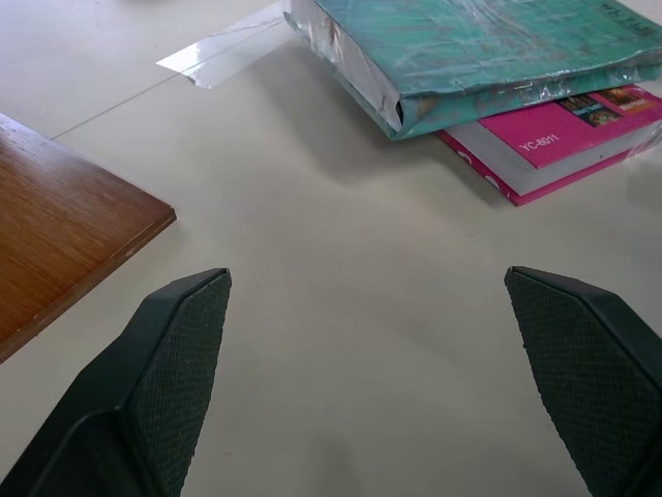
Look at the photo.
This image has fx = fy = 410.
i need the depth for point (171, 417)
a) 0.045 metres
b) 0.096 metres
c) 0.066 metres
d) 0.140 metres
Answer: c
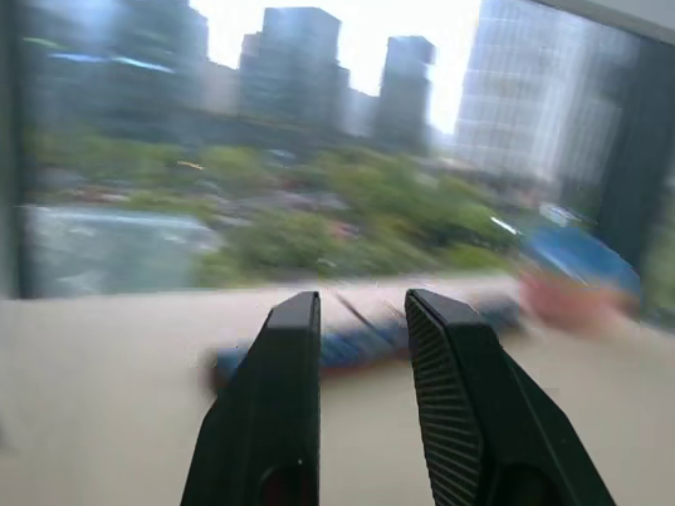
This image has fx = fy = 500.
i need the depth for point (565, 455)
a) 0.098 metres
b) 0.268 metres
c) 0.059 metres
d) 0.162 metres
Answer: c
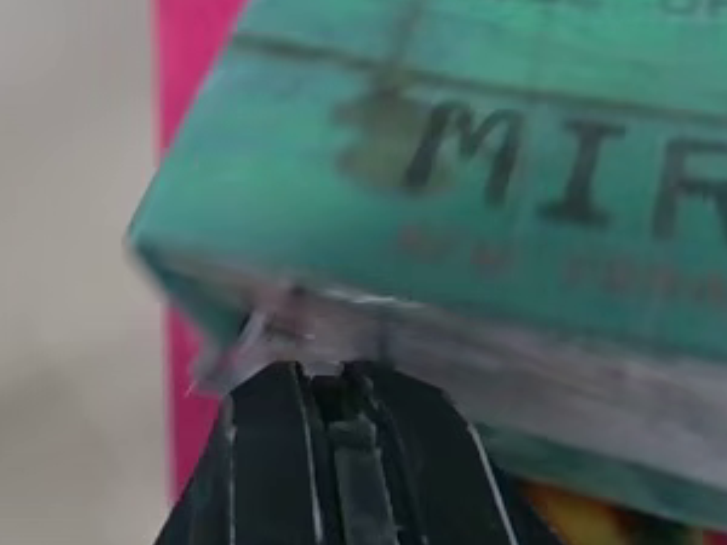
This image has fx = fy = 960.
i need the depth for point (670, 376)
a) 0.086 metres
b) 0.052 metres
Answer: a
